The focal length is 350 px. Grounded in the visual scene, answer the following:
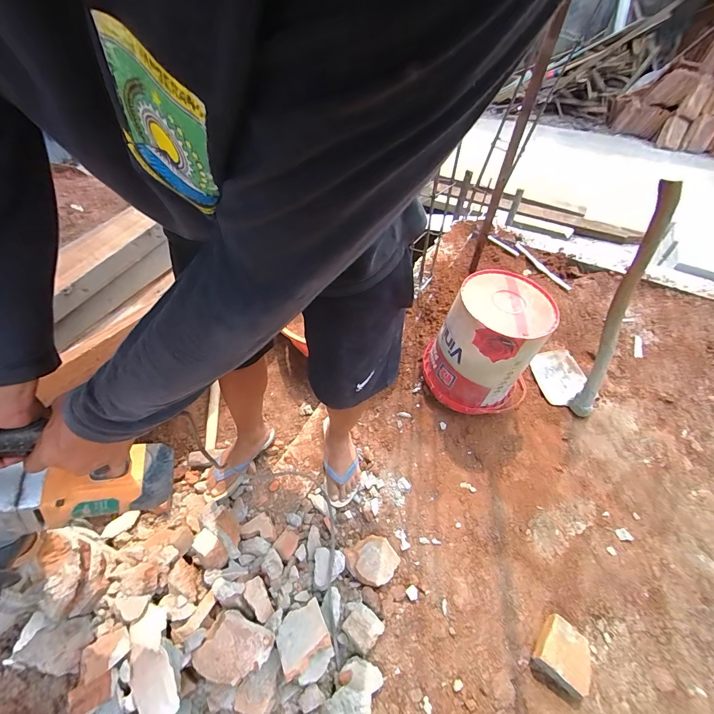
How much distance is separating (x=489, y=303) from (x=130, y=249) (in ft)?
3.473

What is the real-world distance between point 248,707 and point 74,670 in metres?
0.370

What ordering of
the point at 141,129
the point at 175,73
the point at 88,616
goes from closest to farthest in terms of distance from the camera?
1. the point at 175,73
2. the point at 141,129
3. the point at 88,616

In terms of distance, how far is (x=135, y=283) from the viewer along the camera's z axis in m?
1.056

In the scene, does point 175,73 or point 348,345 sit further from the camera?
point 348,345

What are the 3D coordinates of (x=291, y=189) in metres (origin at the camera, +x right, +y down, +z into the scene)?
(-0.031, -0.079, 0.164)

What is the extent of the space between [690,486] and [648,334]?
2.264 feet

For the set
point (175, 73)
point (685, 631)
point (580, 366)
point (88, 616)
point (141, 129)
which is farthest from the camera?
point (580, 366)

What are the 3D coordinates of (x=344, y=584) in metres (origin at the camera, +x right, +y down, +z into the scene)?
(-0.031, 0.564, 0.866)

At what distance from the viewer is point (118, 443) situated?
384mm

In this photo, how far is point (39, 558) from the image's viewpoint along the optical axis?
2.195 ft

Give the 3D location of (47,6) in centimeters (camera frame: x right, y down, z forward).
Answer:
(-12.1, -13.7, 13.6)

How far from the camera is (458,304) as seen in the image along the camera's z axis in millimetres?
986

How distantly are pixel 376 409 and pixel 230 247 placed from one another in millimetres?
1021

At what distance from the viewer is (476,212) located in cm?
194.2

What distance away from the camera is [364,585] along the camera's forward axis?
2.856 feet

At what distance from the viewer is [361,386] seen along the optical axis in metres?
0.635

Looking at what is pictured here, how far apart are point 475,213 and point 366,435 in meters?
1.461

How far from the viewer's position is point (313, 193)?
166 mm

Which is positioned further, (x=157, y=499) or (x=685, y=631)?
(x=685, y=631)

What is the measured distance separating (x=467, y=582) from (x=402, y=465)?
341 millimetres

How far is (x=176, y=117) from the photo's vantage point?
153mm

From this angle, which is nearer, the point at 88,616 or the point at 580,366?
the point at 88,616
